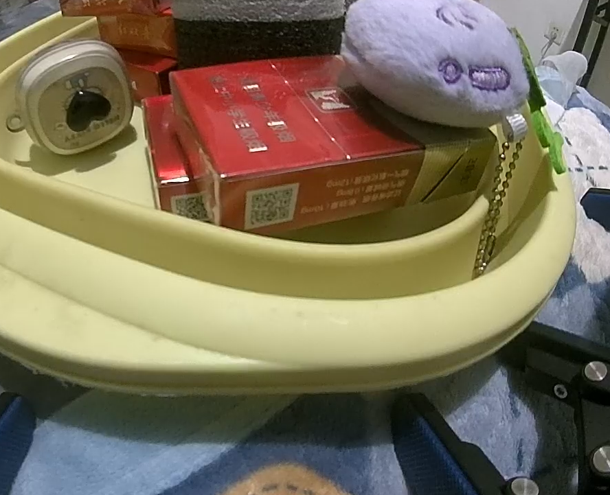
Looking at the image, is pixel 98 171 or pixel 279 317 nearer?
pixel 279 317

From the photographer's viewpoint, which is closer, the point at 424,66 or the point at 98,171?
the point at 424,66

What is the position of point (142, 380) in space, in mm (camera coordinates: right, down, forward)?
(-27, 22, 65)

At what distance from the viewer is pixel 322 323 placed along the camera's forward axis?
69 mm

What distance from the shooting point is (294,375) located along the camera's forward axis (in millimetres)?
68

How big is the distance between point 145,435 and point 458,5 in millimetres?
137

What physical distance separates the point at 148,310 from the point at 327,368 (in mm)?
31

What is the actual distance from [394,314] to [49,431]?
0.281 ft

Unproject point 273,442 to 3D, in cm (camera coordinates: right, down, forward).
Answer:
(-0.6, 4.7, 9.5)

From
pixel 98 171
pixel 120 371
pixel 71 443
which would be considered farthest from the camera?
pixel 98 171

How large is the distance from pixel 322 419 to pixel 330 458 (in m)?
0.010

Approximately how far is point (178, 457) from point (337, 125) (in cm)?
9.3

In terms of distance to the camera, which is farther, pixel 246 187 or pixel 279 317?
pixel 246 187

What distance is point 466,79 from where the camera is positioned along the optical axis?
0.097 m

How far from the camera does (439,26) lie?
0.093 metres

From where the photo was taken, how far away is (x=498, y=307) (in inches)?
3.17

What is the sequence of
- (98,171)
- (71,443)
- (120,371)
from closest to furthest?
1. (120,371)
2. (71,443)
3. (98,171)

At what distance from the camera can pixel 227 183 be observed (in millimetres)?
93

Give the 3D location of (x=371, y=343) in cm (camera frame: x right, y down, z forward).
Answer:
(1.2, 1.6, 7.0)

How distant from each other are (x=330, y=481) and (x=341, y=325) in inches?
1.89

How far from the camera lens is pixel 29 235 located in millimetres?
69

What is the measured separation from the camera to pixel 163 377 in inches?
2.54

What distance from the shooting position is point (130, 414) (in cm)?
9.2
